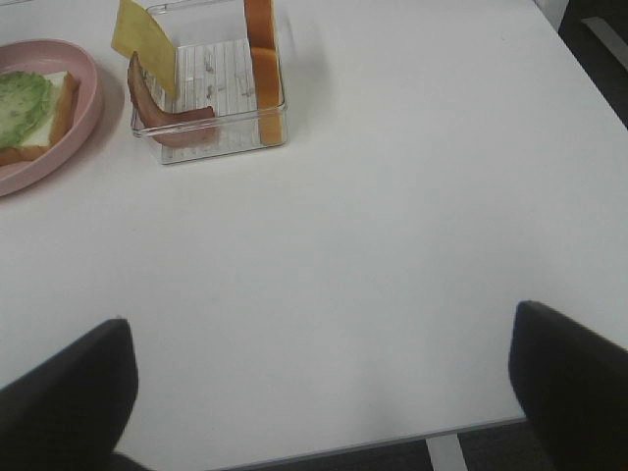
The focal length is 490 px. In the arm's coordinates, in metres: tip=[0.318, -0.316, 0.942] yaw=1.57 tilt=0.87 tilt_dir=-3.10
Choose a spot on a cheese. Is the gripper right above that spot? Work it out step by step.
Cheese: pixel (138, 33)
Where the gripper would land: (321, 433)
Error right in the picture ≈ -0.168 m
Error up in the picture ≈ 0.346 m
Picture right, in the arm's axes = (cos(yaw), sin(yaw)) = (cos(1.57), sin(1.57)) = (0.001, 1.000)
Picture up, in the arm's axes = (-sin(yaw), cos(yaw)) = (-1.000, 0.001)
Move = error right * picture right + error up * picture up = -0.168 * (0.001, 1.000) + 0.346 * (-1.000, 0.001) = (-0.346, -0.168) m
Goal = tip + move = (0.318, -0.316) + (-0.346, -0.168) = (-0.028, -0.484) m
Distance to move = sqrt((-0.346)^2 + (-0.168)^2) = 0.385 m
Lined up (within 0.02 m)? 0.385 >= 0.02, so no
